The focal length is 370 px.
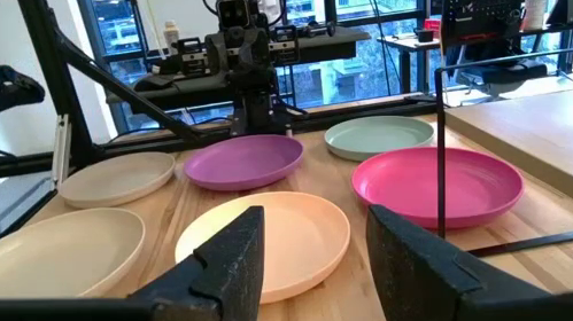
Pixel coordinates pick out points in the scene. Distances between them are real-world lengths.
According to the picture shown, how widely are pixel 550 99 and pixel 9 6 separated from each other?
3.477 metres

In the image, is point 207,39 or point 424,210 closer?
point 424,210

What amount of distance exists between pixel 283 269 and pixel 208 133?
0.462 meters

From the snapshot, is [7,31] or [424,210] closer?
[424,210]

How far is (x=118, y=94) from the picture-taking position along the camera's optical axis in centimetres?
72.5

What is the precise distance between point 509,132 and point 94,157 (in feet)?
2.402

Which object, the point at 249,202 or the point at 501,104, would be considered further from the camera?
the point at 249,202

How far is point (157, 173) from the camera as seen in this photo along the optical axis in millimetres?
652

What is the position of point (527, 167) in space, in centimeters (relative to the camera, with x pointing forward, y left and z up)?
(21.6, -14.0, -0.4)

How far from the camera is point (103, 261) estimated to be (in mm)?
424

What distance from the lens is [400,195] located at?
0.480m

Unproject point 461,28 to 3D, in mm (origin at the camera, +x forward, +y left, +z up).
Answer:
(2278, -1072, 816)

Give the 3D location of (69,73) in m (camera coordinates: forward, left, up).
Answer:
(0.697, 0.413, 0.165)

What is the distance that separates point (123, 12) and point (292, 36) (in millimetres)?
3276

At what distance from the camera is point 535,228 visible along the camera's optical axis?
0.384 m

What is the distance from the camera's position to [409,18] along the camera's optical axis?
3.429 meters

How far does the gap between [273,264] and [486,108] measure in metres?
0.242

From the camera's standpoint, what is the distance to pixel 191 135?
2.483 ft

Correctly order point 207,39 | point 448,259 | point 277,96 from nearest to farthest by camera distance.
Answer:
point 448,259
point 207,39
point 277,96

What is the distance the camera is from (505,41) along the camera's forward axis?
2329 millimetres

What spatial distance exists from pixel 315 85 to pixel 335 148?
2.751 metres

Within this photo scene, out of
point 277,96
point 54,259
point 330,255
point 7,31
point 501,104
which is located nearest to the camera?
point 501,104

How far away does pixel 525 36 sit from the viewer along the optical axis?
7.235ft
